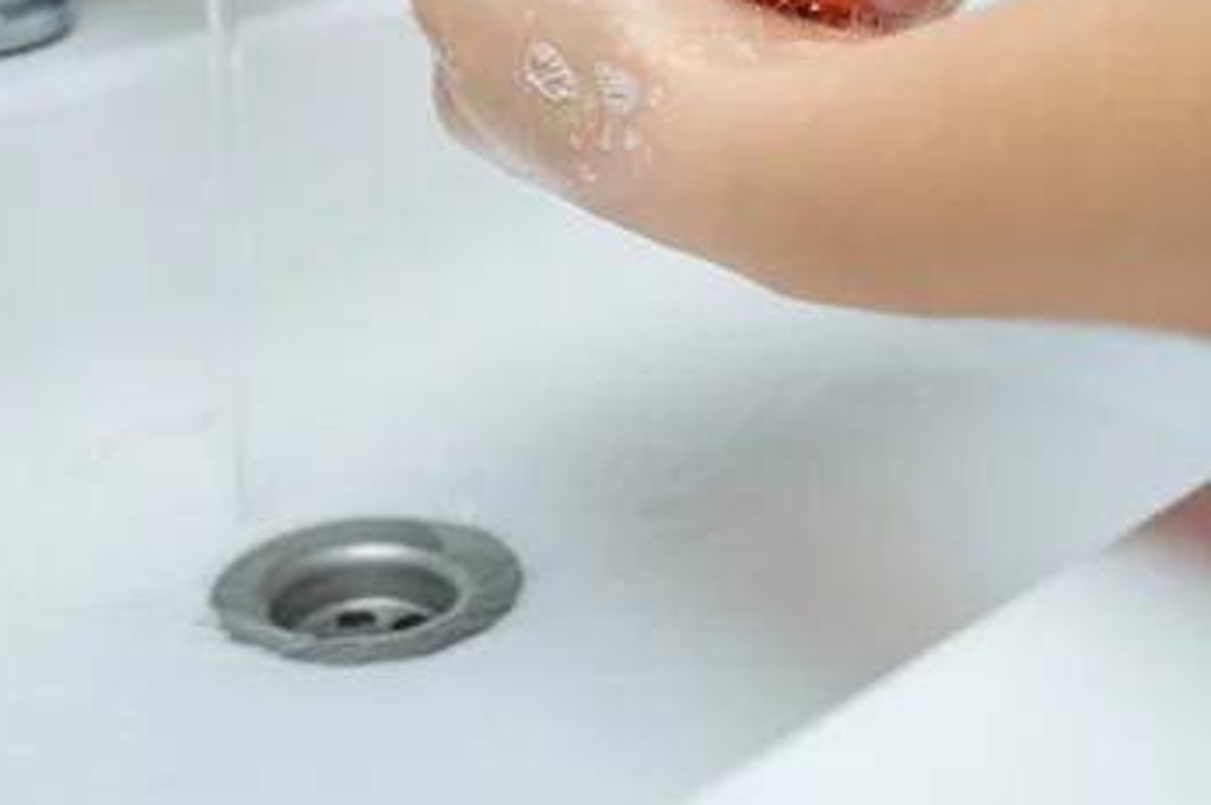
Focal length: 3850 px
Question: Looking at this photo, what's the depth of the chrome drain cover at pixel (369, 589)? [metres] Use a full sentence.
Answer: Along the camera's viewing axis, the chrome drain cover at pixel (369, 589) is 0.83 m out.

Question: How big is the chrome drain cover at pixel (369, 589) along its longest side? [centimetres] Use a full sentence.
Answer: Based on the photo, the length of the chrome drain cover at pixel (369, 589) is estimated at 7 cm.

